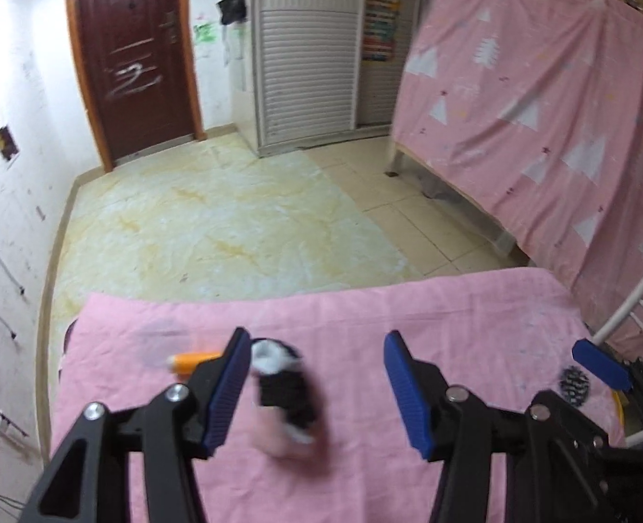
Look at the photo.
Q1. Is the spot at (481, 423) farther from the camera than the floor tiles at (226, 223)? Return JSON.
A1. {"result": false}

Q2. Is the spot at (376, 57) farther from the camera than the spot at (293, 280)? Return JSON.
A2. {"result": true}

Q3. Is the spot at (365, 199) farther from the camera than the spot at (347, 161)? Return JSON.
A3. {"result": false}

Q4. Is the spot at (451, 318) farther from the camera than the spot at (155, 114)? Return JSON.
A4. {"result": false}

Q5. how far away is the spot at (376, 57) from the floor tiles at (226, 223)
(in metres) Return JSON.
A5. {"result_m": 1.63}

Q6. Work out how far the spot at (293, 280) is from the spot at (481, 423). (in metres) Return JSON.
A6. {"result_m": 1.21}

